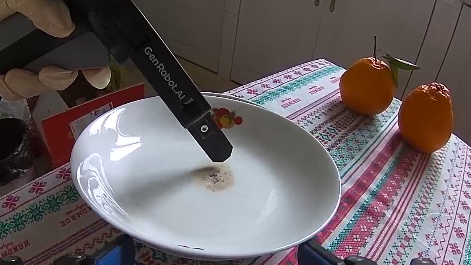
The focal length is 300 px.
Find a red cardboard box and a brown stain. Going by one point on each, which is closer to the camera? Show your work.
Red cardboard box: at (63, 128), depth ~ 70.9 cm
Brown stain: at (217, 178), depth ~ 19.2 cm
Depths: 19.2 < 70.9
Closer: brown stain
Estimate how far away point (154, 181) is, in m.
0.18
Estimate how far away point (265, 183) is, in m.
0.19
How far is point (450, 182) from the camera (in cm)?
30.8
